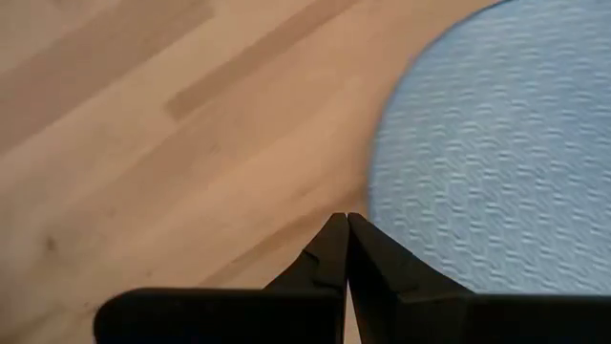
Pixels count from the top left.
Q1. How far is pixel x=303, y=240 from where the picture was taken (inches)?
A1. 7.1 in.

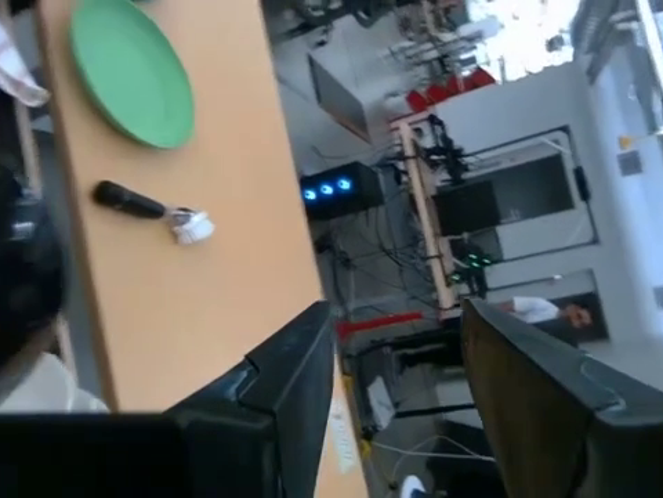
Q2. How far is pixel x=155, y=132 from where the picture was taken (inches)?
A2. 31.0 in.

